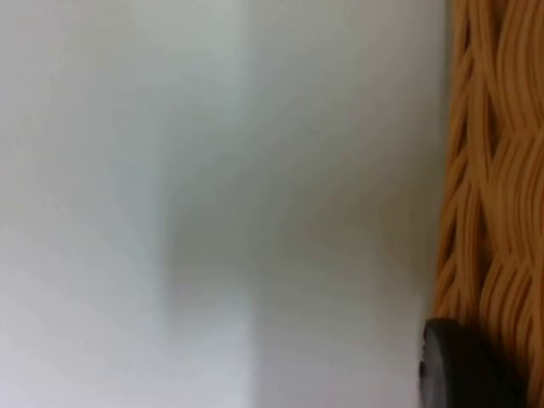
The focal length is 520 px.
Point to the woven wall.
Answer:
[497, 195]

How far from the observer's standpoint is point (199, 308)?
13.3cm

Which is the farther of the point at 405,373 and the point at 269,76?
the point at 405,373

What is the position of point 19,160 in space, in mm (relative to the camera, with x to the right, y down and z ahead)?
(-56, -12, 116)

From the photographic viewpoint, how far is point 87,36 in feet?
0.379

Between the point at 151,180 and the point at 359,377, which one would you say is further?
the point at 359,377

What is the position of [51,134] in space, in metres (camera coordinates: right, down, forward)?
(-0.050, -0.017, 0.117)

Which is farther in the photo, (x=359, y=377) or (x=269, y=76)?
(x=359, y=377)

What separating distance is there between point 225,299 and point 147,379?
28 mm

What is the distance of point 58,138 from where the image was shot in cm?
11.7

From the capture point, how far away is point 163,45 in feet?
0.395

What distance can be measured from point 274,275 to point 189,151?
0.128 feet

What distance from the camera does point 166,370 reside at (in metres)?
0.134

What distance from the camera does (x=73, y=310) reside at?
4.92 inches

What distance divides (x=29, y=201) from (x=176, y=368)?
0.178 ft

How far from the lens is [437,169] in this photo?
0.477ft

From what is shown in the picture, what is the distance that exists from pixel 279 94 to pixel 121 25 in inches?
1.56

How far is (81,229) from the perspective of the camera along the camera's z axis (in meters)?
0.122
